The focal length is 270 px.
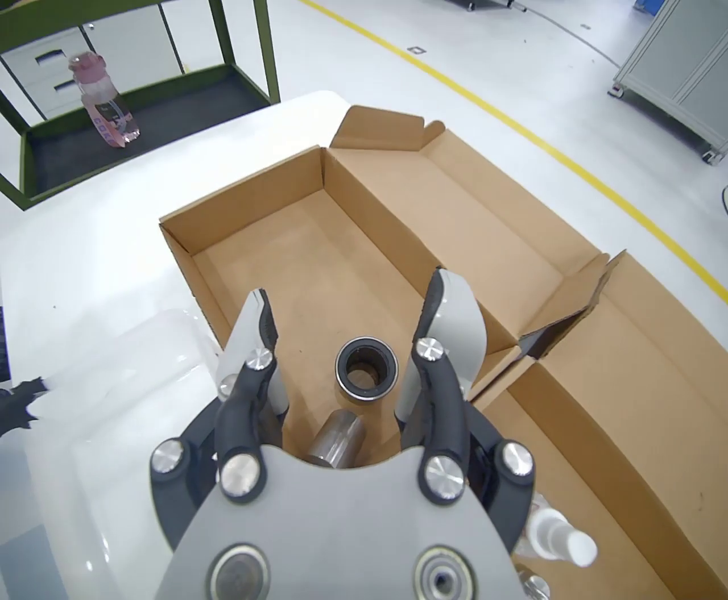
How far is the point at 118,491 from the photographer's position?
9.16 inches

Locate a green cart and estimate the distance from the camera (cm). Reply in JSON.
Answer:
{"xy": [142, 119], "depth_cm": 76.0}

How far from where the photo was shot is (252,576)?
4.3cm

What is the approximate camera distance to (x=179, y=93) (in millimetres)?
820

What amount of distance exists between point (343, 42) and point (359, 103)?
0.820 meters

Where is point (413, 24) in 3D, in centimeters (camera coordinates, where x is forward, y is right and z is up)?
(214.5, 52.1, 223.0)

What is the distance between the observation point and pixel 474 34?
82.97 inches

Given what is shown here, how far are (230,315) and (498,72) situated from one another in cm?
249.1

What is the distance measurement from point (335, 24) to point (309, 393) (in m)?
2.896

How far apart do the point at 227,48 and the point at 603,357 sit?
3.928 feet

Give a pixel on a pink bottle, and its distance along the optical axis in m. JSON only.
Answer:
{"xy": [106, 108], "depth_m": 0.641}

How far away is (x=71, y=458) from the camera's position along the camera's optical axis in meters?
0.240

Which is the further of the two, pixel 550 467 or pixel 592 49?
pixel 592 49

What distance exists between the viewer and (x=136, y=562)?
21.0cm

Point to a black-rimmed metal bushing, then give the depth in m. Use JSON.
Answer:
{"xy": [364, 369], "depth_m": 0.270}

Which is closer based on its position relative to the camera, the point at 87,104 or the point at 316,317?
the point at 316,317

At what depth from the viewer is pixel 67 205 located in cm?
37.5

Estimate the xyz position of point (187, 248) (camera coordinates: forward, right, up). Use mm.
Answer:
(325, -198, 49)

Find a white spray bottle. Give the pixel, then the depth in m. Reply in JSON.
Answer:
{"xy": [560, 539], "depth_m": 0.121}

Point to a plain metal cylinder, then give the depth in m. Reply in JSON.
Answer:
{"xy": [338, 435], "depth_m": 0.222}

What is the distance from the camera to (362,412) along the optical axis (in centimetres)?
26.5
